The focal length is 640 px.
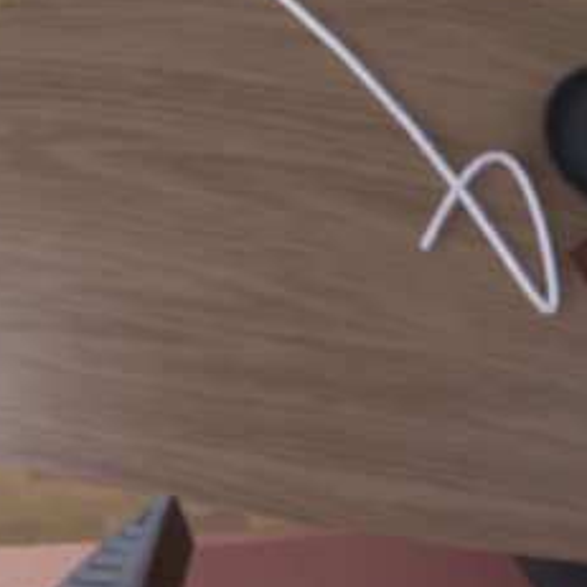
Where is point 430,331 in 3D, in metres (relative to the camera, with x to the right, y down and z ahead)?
(0.084, 0.023, 0.382)

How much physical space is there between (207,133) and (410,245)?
0.145 metres

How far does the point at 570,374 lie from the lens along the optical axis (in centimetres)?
37.5

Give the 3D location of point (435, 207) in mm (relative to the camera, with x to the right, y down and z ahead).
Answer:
(85, -54, 382)

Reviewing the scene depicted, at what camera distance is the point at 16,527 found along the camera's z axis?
0.402m

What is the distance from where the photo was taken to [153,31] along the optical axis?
1.299ft

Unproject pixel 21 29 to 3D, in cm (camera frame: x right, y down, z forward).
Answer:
(-19.6, -19.1, 40.3)

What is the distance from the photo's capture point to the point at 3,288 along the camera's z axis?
0.402 metres

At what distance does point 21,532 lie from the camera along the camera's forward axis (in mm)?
402

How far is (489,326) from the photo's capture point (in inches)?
14.92

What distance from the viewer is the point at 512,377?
1.239 ft

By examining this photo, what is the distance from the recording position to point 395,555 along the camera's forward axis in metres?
0.929

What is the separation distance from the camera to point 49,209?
400mm
